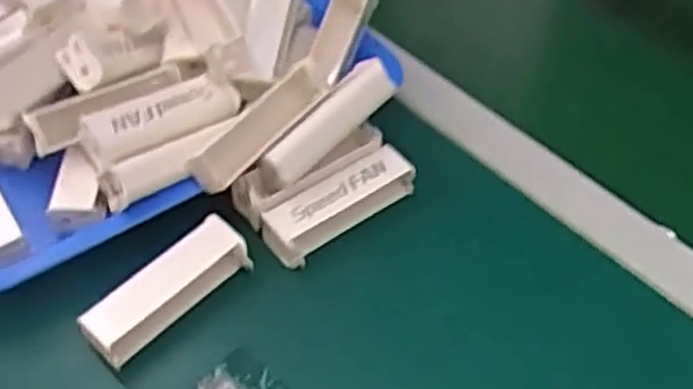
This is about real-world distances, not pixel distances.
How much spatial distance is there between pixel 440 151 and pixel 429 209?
42mm

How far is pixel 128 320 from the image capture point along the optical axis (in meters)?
0.45

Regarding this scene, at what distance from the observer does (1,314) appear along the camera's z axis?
1.512 ft

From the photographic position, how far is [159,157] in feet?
1.57

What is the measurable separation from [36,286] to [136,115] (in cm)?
12.0

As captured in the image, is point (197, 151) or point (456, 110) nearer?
point (197, 151)

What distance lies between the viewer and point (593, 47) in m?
1.31

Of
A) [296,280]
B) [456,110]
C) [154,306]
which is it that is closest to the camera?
[154,306]

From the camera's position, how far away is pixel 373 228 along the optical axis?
525mm

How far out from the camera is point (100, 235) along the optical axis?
0.48m

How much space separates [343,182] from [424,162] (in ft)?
0.19

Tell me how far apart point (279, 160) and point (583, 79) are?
99.7cm

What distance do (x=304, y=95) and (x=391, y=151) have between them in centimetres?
6.9

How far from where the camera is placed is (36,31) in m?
0.52

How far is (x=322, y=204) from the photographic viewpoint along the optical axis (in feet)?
1.64

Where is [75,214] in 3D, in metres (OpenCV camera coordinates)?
(-0.168, 0.013, 0.490)

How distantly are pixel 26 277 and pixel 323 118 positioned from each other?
19.9 centimetres

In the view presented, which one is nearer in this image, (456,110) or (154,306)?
(154,306)

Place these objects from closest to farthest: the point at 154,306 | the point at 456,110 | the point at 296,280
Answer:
the point at 154,306, the point at 296,280, the point at 456,110

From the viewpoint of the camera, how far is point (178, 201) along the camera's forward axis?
495mm

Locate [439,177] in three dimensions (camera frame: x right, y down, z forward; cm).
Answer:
(6.1, -1.1, 52.7)

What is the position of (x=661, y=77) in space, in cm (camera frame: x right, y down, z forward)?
(50.3, -18.6, 127.5)
